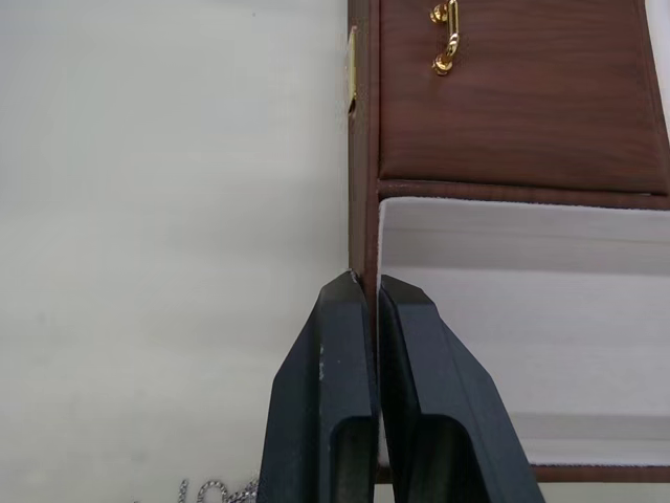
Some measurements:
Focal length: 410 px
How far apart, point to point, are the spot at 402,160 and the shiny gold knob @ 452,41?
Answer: It comes to 3.7cm.
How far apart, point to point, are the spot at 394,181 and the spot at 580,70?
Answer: It comes to 5.8cm.
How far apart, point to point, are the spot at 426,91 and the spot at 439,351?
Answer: It comes to 6.5cm.
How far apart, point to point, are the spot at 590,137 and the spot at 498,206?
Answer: It comes to 3.1cm.
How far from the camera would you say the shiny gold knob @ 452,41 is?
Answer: I'd estimate 10.4cm.
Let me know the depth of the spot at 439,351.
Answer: Roughly 6.6cm from the viewpoint.
